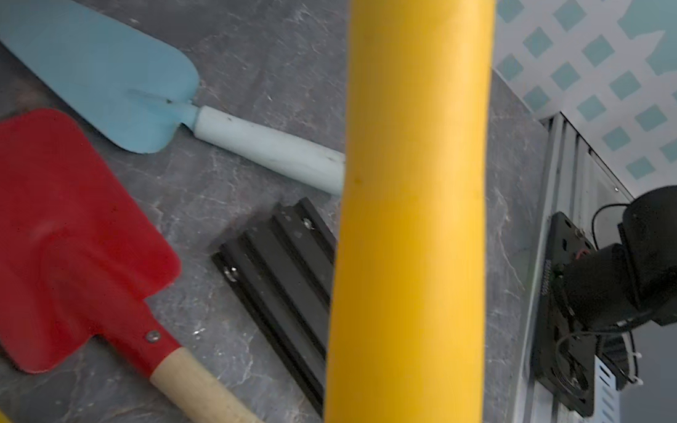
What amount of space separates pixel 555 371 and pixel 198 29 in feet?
1.179

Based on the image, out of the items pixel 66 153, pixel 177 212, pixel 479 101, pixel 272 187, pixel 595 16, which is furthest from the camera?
pixel 595 16

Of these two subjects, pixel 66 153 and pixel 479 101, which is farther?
pixel 66 153

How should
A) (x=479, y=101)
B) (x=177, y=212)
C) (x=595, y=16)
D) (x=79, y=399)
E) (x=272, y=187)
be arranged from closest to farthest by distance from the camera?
(x=479, y=101)
(x=79, y=399)
(x=177, y=212)
(x=272, y=187)
(x=595, y=16)

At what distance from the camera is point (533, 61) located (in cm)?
56.6

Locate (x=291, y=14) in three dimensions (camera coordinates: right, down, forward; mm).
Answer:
(-36, -151, 351)

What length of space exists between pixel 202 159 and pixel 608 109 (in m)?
0.568

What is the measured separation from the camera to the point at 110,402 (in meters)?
0.179

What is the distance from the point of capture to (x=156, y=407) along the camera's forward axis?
0.186 metres

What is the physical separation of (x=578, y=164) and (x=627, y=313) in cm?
28.0

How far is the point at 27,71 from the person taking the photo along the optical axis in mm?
224

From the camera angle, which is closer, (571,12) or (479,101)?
(479,101)

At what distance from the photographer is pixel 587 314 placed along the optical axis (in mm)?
341

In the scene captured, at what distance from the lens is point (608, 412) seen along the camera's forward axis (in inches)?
13.41

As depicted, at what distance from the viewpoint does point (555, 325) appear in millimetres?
342

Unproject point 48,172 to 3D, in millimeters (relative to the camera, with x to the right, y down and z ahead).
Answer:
(-123, -15, 196)

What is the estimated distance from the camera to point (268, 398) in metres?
0.209

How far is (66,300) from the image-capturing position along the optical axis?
0.183 m

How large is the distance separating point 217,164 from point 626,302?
32.9cm

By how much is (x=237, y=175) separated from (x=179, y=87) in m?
0.057

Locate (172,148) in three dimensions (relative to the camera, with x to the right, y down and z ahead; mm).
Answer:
(-90, -33, 245)

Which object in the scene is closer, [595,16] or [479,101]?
[479,101]

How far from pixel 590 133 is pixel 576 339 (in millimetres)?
370
